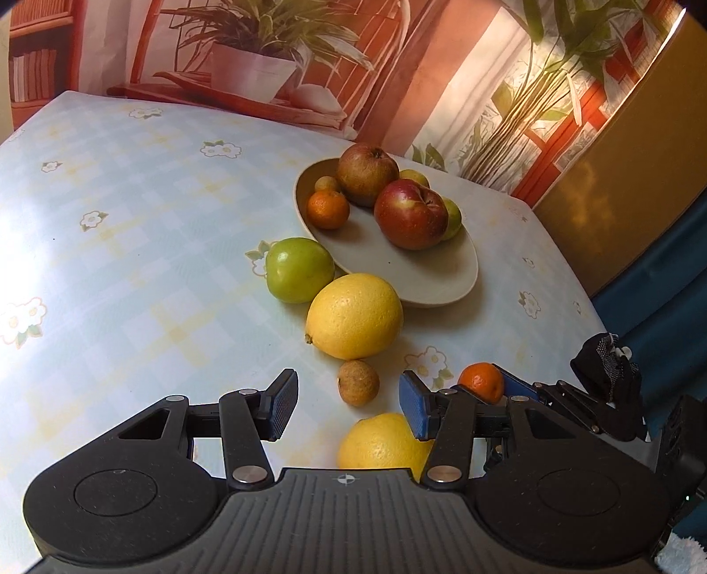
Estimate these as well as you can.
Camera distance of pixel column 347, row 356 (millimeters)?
205
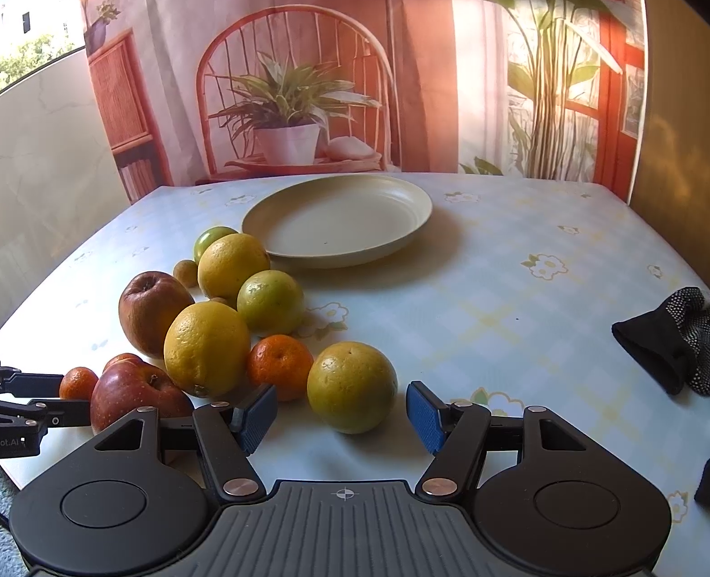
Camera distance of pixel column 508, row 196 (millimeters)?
400
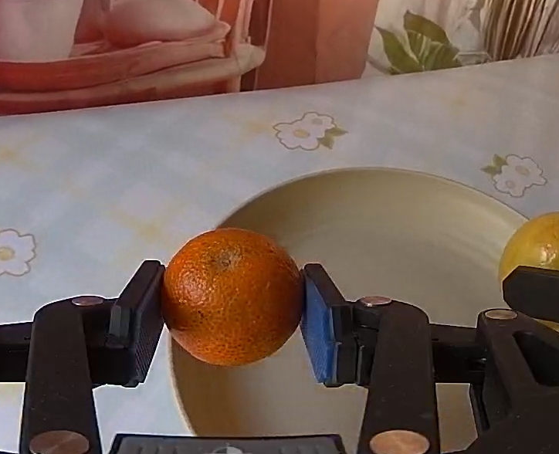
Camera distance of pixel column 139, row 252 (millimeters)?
277
